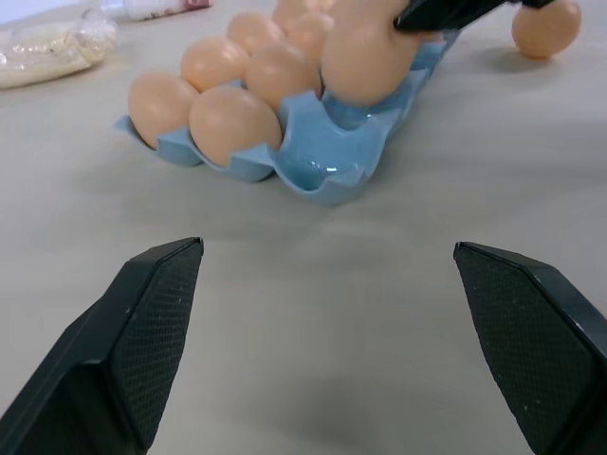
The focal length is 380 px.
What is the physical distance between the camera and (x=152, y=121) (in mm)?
179

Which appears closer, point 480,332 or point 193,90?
point 480,332

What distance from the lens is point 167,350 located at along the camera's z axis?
7.5 centimetres

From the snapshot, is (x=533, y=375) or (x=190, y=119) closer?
(x=533, y=375)

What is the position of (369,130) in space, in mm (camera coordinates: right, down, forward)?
(30, -45, 168)

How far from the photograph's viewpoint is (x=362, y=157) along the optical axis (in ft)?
0.56

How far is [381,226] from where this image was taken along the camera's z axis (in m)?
0.17

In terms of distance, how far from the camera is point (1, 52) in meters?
0.31

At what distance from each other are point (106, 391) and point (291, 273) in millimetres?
95

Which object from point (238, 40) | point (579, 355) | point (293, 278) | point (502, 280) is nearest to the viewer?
point (579, 355)

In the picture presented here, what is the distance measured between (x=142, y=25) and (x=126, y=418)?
528mm

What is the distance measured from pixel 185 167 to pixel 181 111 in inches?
1.50

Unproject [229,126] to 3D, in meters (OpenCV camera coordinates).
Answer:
(-0.031, -0.044, 0.159)

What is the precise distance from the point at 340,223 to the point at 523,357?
105mm

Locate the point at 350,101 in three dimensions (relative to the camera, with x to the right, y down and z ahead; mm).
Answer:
(24, -64, 186)

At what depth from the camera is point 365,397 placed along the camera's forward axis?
0.10m

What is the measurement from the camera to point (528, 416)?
0.229 feet

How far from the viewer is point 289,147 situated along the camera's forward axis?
0.17 meters

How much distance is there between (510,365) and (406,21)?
144mm

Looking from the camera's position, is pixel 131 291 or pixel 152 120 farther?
pixel 152 120

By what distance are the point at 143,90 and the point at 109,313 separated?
0.15m

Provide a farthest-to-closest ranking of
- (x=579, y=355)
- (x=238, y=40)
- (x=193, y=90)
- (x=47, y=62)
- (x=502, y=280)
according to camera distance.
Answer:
(x=47, y=62) → (x=238, y=40) → (x=193, y=90) → (x=502, y=280) → (x=579, y=355)

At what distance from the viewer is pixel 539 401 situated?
0.223 ft
